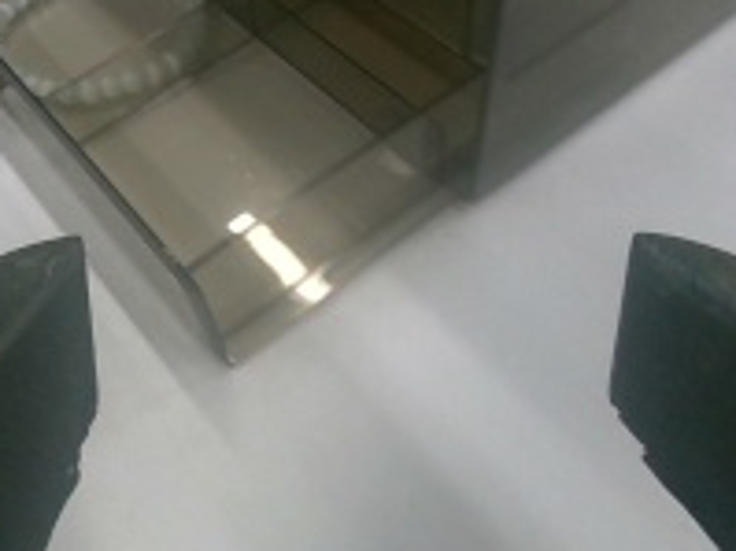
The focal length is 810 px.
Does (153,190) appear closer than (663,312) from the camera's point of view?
No

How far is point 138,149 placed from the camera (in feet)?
0.657

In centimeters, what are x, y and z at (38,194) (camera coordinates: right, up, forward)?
(-8.2, 2.0, 19.4)

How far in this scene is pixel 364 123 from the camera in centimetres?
20.0

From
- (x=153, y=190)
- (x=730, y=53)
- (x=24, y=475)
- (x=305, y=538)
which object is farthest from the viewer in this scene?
(x=730, y=53)

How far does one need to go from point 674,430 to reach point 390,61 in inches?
4.56

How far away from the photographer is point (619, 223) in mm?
189

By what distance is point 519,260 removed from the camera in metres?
0.183

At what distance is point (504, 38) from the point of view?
0.153m

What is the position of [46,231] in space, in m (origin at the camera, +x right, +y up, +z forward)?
(-0.077, 0.011, 0.187)

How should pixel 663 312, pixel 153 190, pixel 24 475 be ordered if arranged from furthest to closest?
pixel 153 190, pixel 663 312, pixel 24 475

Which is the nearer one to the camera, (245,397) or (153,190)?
(245,397)

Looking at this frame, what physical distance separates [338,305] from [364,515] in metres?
0.047

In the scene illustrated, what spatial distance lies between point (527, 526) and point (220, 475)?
0.058 meters

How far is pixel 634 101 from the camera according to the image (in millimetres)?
211

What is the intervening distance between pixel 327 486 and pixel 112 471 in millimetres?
42

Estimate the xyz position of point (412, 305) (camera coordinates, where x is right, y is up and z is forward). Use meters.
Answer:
(0.009, -0.007, 0.176)

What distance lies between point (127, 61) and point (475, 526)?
0.153 meters

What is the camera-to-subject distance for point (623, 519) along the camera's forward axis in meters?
0.150

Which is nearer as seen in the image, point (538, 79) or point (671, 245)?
point (671, 245)

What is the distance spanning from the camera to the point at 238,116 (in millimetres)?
205

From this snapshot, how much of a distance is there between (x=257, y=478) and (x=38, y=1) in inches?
6.53

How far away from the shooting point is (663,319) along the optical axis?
0.094 m
